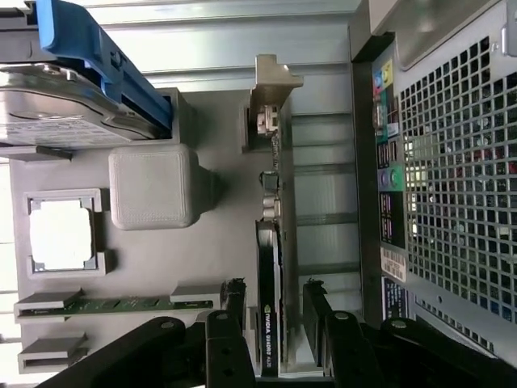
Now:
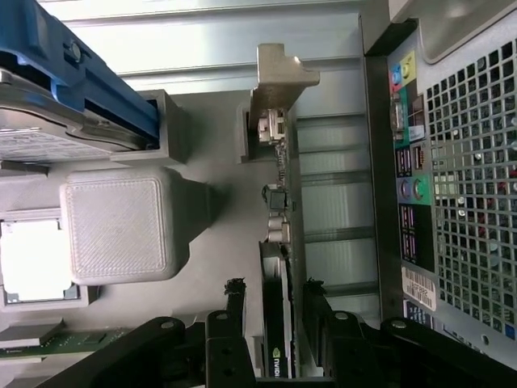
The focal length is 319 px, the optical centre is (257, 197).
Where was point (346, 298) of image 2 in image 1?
[333, 276]
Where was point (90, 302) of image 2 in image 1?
[107, 273]
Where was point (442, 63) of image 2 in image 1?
[413, 69]
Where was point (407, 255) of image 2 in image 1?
[385, 237]
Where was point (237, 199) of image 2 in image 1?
[237, 185]
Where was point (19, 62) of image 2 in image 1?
[85, 66]
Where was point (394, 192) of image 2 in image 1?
[375, 182]
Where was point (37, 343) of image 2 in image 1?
[61, 305]
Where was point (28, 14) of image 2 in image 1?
[94, 31]
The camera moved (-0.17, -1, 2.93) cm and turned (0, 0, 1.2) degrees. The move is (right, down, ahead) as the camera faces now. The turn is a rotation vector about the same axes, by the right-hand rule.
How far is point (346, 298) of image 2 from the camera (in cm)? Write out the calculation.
In image 1: (333, 276)
Lens distortion: small
With the camera's turn undone = (333, 276) rotated by (0, 0, -1.2) degrees = (335, 274)
Shift in y = 274 − 298 = -24 px
Pixels from centre = 274 − 197 = 77 px
Depth = (focal length × move down − pixels from centre × move ahead) ÷ shift = (319 × (-1) − 77 × 2.93) ÷ (-24) = (-319 − 225.61) ÷ (-24) = -544.61 ÷ (-24) = 22.7 cm
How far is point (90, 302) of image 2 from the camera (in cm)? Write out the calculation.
In image 1: (107, 273)
Lens distortion: small
With the camera's turn undone = (107, 273) rotated by (0, 0, -1.2) degrees = (109, 276)
Shift in y = 276 − 302 = -26 px
Pixels from centre = 276 − 197 = 79 px
Depth = (focal length × move down − pixels from centre × move ahead) ÷ shift = (319 × (-1) − 79 × 2.93) ÷ (-26) = (-319 − 231.47) ÷ (-26) = -550.47 ÷ (-26) = 21.2 cm
